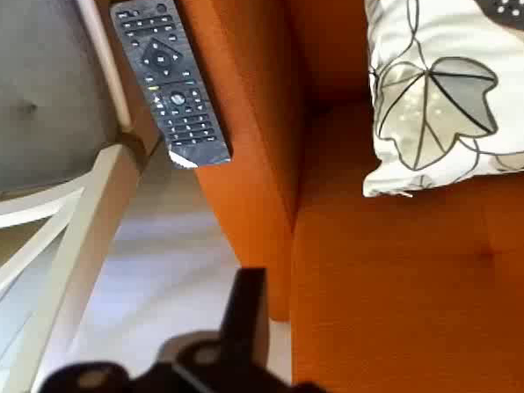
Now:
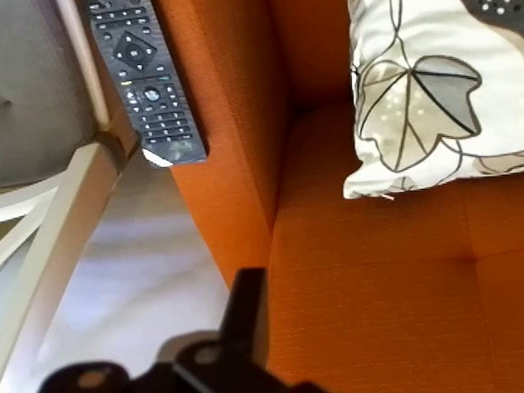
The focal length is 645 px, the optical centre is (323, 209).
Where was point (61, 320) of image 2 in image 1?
[90, 316]
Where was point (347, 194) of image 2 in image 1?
[367, 192]
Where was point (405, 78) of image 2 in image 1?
[423, 79]
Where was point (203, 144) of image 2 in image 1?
[227, 146]
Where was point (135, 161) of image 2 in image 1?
[158, 162]
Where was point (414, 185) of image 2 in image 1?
[432, 182]
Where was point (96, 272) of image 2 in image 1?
[123, 269]
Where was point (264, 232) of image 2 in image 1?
[285, 230]
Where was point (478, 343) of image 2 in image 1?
[496, 336]
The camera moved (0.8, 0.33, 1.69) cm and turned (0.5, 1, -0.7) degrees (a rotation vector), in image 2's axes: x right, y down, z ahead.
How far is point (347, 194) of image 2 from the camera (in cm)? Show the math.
In image 1: (367, 192)
Lens distortion: small
Corrected for the turn = (367, 192) rotated by (-0.5, -1, 0.7) degrees = (356, 198)
Shift in x = 356 - 347 = 9 px, too small to triangulate
Estimated depth ≈ 57.8 cm
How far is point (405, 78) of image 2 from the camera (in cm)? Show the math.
In image 1: (423, 79)
Lens distortion: small
Corrected for the turn = (423, 79) rotated by (-0.5, -1, 0.7) degrees = (413, 86)
Shift in x = 413 - 405 = 8 px, too small to triangulate
Estimated depth ≈ 51.7 cm
